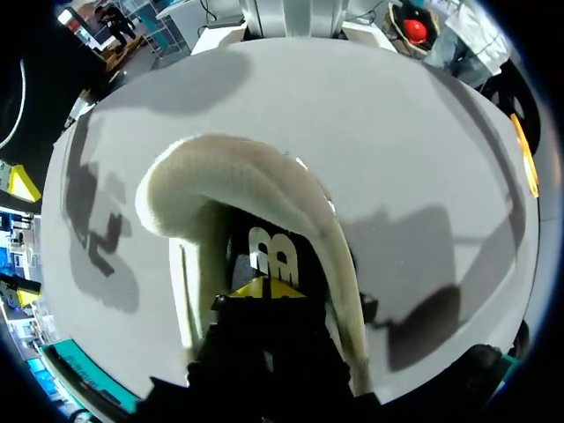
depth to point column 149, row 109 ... 8 inches.
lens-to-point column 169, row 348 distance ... 6 inches.
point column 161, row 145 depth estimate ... 7 inches.
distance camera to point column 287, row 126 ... 6 inches.
